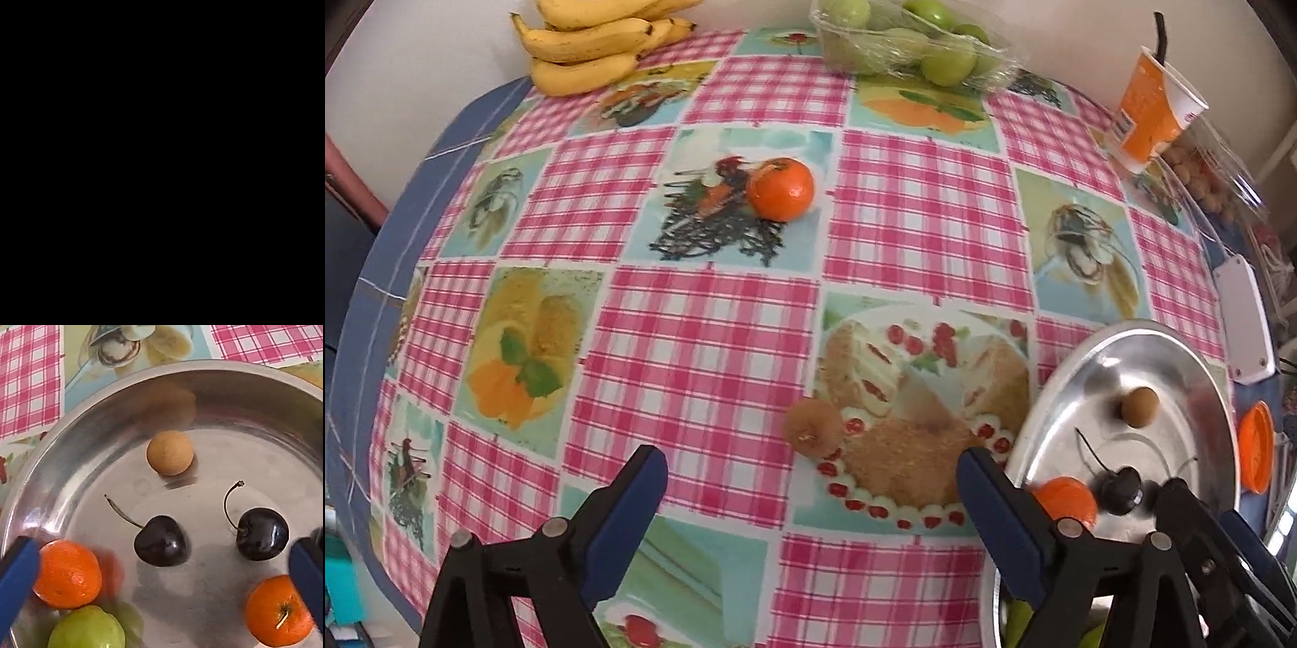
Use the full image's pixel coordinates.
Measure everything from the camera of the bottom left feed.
How wide is the round tan longan at (170, 453) where the fingers would close on it? Tell me briefly.
The round tan longan at (170, 453) measures 0.027 metres across.
